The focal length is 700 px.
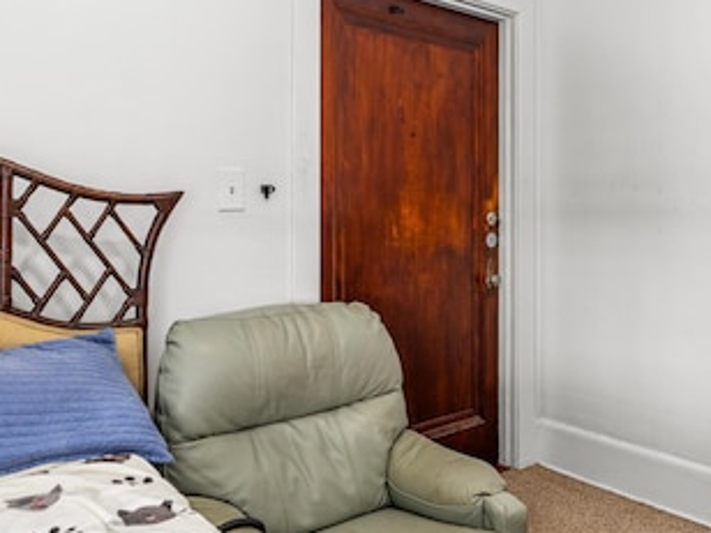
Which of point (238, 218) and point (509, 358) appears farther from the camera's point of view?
point (509, 358)

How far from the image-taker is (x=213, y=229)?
7.50ft

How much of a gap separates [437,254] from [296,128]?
2.83 feet

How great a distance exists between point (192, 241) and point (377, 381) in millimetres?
715

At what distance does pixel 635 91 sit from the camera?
8.95ft

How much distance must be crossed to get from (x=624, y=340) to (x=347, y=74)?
157 centimetres

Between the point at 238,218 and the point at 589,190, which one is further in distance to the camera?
the point at 589,190

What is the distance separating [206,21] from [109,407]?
123 centimetres

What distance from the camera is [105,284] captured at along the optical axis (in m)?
2.09

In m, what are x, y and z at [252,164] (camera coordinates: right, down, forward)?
(-0.32, -0.33, 2.35)

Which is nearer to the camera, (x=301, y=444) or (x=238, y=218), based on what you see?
(x=301, y=444)

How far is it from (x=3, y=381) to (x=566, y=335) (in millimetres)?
2276

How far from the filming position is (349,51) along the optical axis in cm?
263

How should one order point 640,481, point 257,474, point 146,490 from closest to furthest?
point 146,490
point 257,474
point 640,481

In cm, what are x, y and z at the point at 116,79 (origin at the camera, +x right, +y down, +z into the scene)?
(-66, -53, 209)

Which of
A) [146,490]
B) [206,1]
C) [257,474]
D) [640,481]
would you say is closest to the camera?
[146,490]

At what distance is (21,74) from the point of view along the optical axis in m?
1.95

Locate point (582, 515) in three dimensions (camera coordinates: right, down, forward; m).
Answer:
(0.90, 0.98, 2.69)

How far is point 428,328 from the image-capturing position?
293cm

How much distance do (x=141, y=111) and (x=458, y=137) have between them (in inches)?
53.9

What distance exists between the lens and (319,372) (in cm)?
204

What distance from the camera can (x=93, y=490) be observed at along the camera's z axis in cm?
138

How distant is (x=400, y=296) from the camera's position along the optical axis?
283 cm
